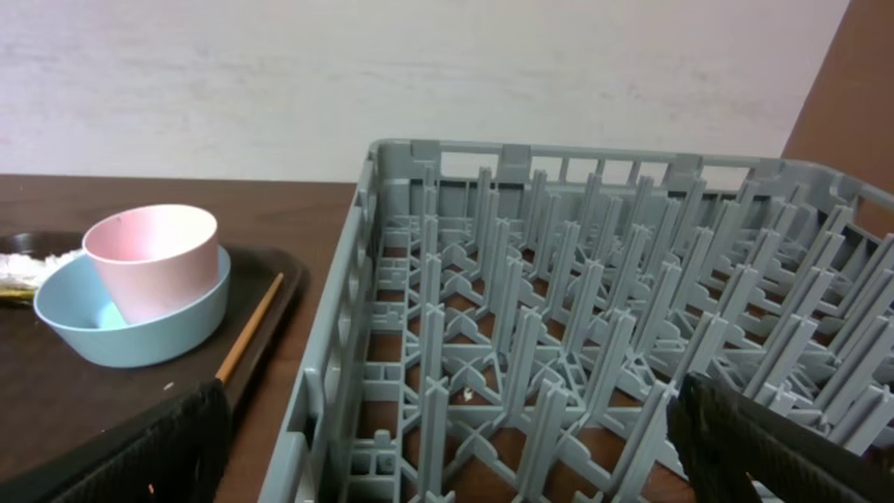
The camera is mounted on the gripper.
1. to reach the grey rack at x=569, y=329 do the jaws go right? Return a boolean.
true
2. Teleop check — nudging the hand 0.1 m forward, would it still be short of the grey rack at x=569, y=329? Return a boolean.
true
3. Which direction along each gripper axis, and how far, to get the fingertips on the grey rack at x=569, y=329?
right by 0.088 m / down by 0.114 m / forward by 0.198 m
